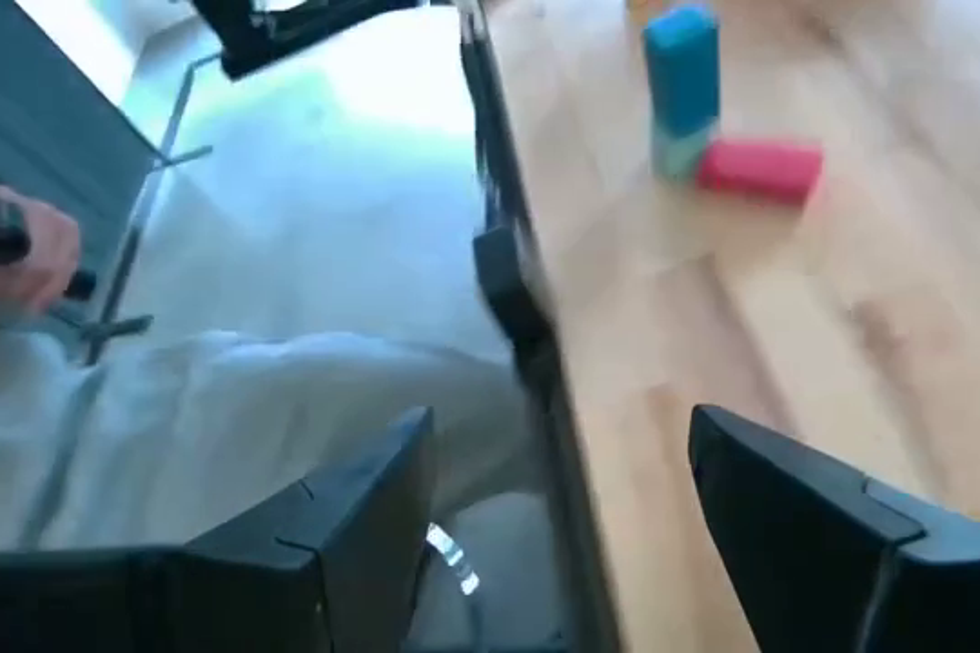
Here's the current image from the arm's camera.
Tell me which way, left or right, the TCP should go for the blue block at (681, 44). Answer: right
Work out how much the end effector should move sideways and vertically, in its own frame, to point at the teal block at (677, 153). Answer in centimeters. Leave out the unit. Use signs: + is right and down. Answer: (8.3, -3.0)
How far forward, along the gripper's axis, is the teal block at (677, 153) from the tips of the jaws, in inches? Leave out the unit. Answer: 10.3
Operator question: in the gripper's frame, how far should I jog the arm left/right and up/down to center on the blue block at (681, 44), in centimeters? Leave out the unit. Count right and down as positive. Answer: (7.1, -8.5)
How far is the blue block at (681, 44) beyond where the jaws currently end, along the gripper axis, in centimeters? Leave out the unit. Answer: 22.3
